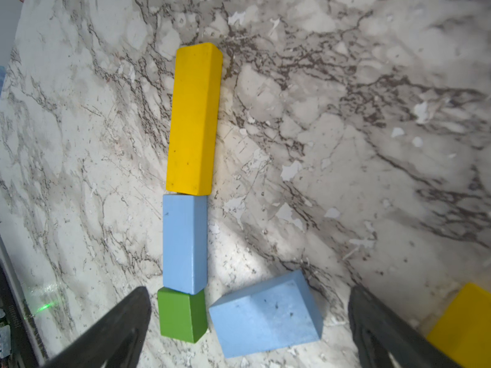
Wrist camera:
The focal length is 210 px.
[request] How far left or right, up or down, and forward or back must the fingertips move to reach the yellow bar at (198,69), in centimeters? Digits only. Count right and down and forward as positive.
[reply] [-3.0, -8.9, 8.5]
[request] Is the gripper more to the left than the green cube is?
[reply] no
[request] Approach-axis distance from fingertips to the green cube, please. [centimeters] Digits only.
[reply] 2.5
[request] How should the TCP move vertically in its camera image, up or down, to point straight at the green cube?
[reply] down
